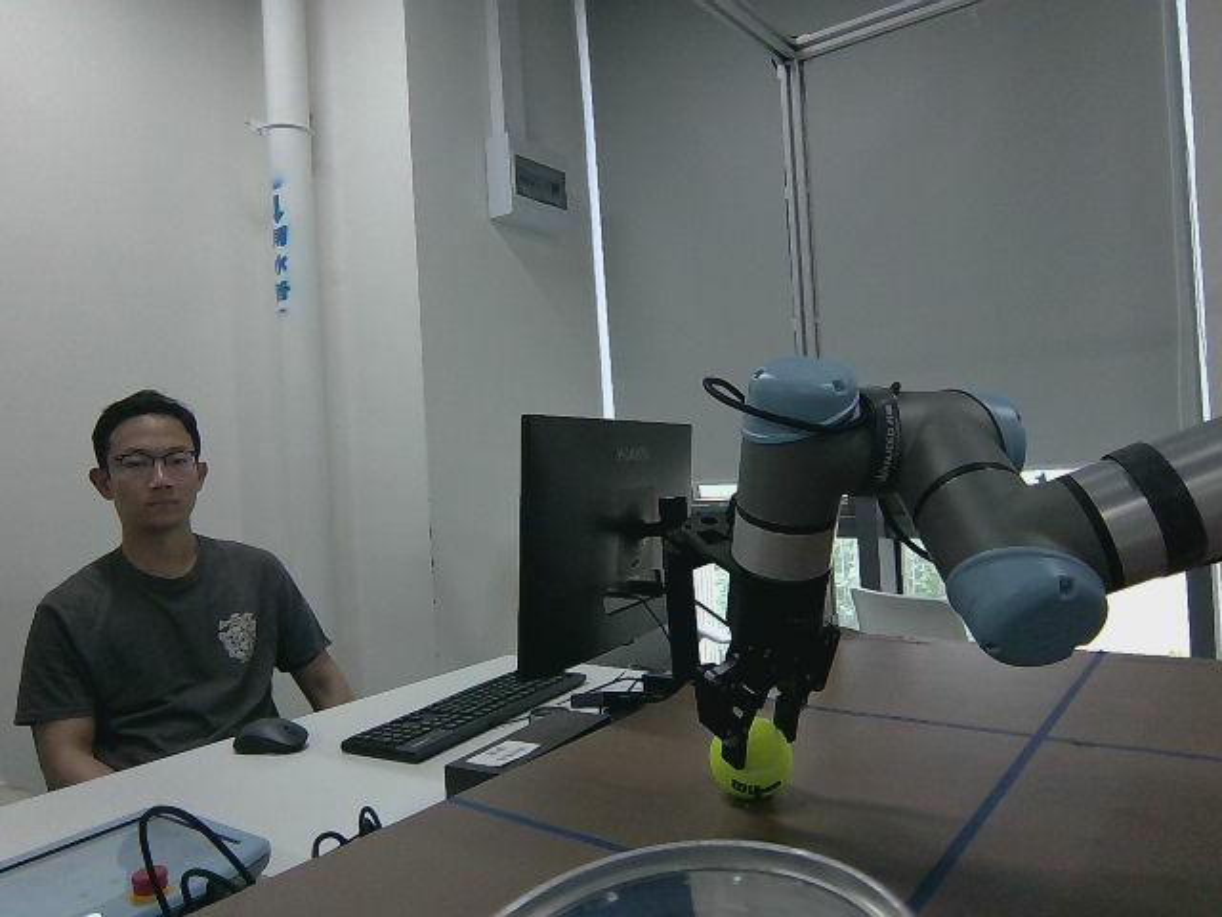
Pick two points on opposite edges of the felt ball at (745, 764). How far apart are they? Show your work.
Actual size ~ 6.7 cm
Edge pixels: (714, 780), (789, 744)
Size in the image = sqrt((789 - 714)**2 + (780 - 744)**2) = 83 px
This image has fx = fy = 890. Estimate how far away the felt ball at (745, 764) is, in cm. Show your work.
Depth = focal length * actual size / size in the image = 890 * 6.7 / 83 = 71.8 cm
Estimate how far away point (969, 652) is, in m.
1.20
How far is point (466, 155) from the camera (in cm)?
251.3
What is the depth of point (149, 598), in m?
1.56
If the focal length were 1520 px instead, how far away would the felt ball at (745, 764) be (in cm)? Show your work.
Depth = focal length * actual size / size in the image = 1520 * 6.7 / 83 = 122.7 cm
